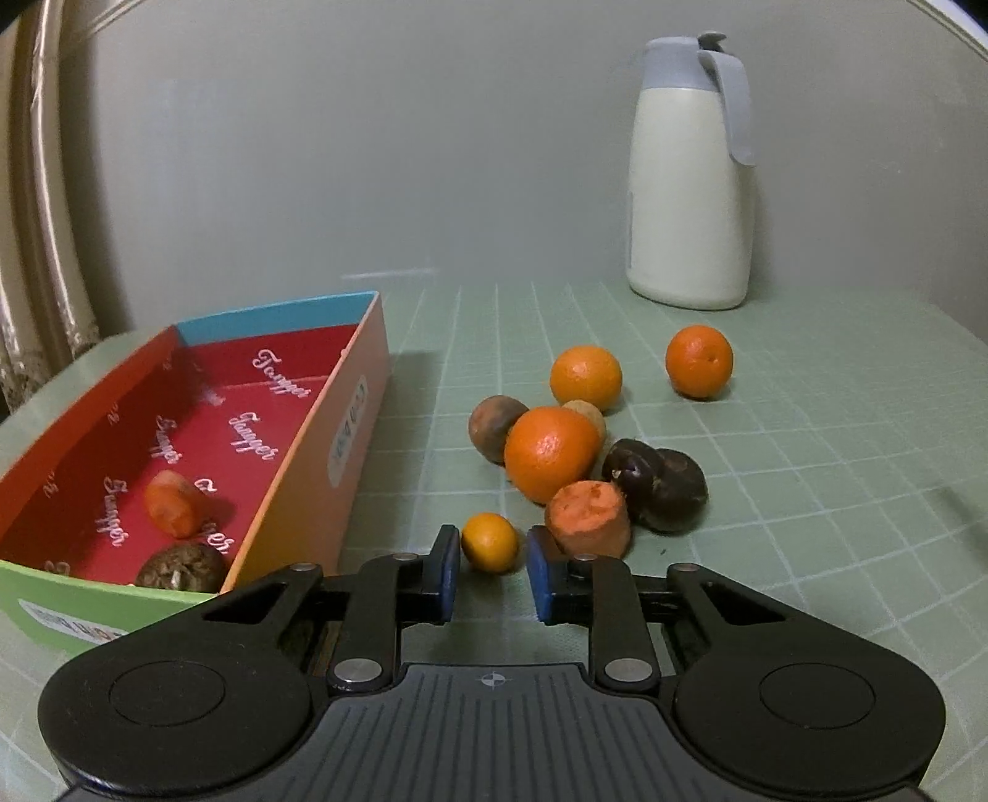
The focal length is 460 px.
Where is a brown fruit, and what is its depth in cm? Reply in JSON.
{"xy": [492, 419], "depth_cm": 20.6}
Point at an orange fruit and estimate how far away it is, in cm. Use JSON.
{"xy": [698, 355], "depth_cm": 24.2}
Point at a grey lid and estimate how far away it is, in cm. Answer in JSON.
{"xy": [677, 62], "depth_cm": 28.4}
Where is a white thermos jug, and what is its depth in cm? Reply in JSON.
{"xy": [691, 215], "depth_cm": 34.8}
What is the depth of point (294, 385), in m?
0.298
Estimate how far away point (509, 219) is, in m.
0.479
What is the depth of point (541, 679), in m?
0.060
